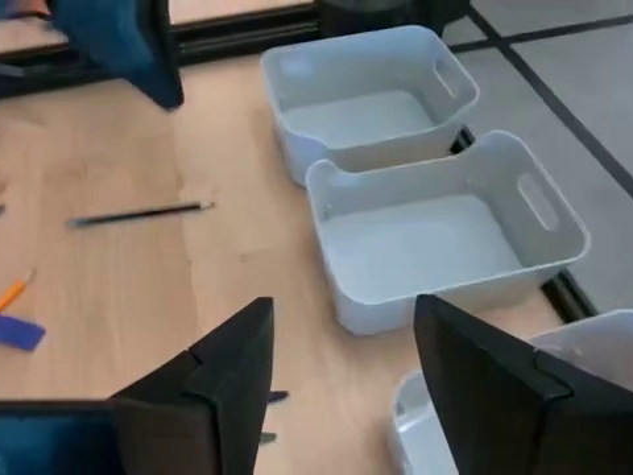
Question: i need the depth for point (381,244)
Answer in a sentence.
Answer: Looking through the camera, point (381,244) is about 40.7 cm away.

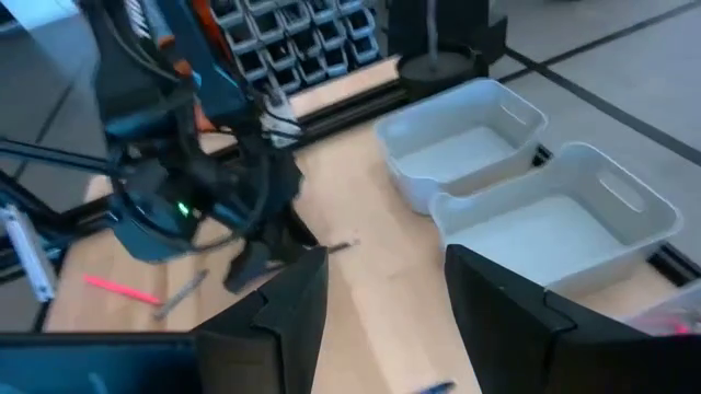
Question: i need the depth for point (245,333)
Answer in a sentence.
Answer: Looking through the camera, point (245,333) is about 5.7 cm away.

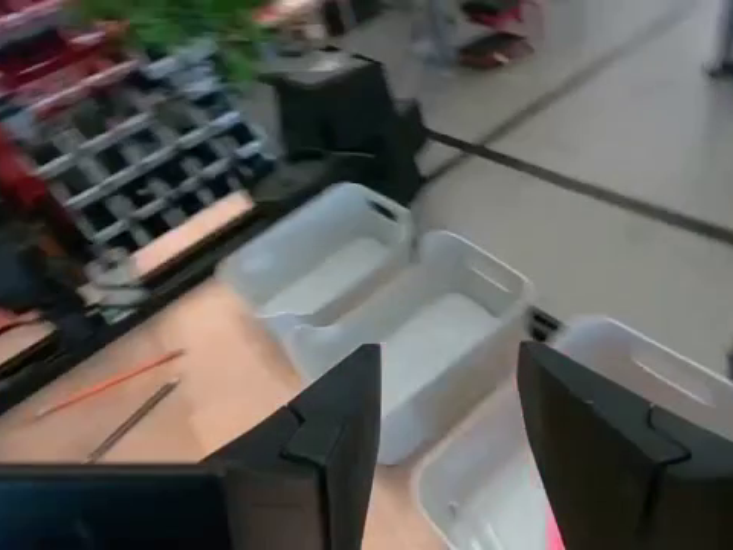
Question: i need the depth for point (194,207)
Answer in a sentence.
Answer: Looking through the camera, point (194,207) is about 231.5 cm away.

